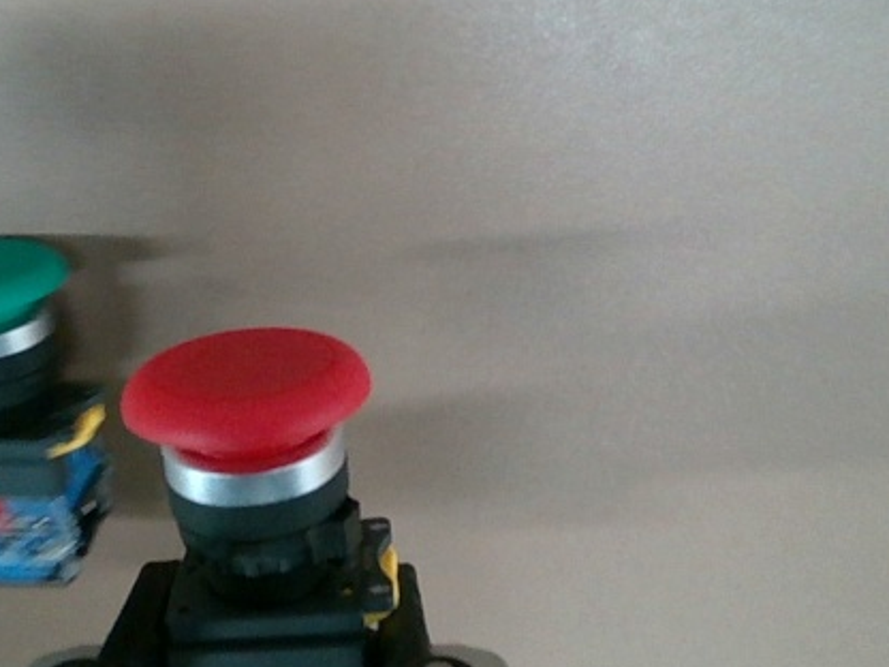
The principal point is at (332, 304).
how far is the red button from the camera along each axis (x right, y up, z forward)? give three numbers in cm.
(-1.4, -1.4, 12.7)

